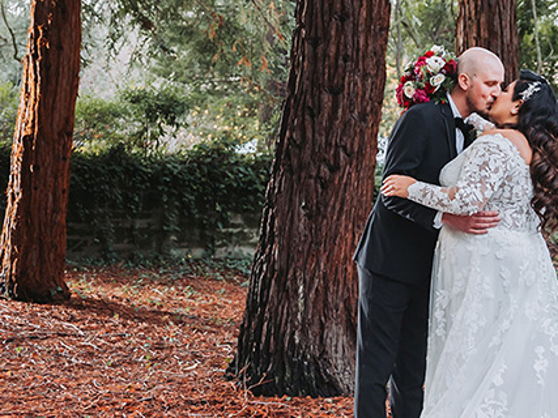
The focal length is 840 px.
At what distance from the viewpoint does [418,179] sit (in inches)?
141

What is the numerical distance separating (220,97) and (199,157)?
3067 millimetres

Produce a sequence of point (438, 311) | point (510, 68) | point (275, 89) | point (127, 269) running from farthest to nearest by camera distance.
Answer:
1. point (275, 89)
2. point (127, 269)
3. point (510, 68)
4. point (438, 311)

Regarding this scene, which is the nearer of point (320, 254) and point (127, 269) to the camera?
point (320, 254)

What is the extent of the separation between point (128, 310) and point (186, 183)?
15.1ft

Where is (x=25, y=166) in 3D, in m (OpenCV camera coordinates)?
(-2.41, -0.41, 8.08)

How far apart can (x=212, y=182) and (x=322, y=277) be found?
8.27 m

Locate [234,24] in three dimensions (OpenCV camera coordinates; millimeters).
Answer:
(-616, -2570, 11622)

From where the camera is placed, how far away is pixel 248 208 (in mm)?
13560

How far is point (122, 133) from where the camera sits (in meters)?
13.8

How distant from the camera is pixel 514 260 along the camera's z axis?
135 inches

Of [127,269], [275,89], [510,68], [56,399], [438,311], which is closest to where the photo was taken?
[438,311]

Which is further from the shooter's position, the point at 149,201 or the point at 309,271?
the point at 149,201

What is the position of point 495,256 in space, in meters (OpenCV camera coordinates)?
(0.89, 0.19, 3.43)

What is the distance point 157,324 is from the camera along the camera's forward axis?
787 centimetres

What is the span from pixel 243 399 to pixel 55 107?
4.22 metres

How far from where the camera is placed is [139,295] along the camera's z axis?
384 inches

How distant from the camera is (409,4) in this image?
15792 mm

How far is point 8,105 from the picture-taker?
13.7 m

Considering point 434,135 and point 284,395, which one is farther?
point 284,395

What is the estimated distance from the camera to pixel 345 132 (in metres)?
4.97

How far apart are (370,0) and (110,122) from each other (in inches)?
358

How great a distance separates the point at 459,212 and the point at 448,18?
13.0m
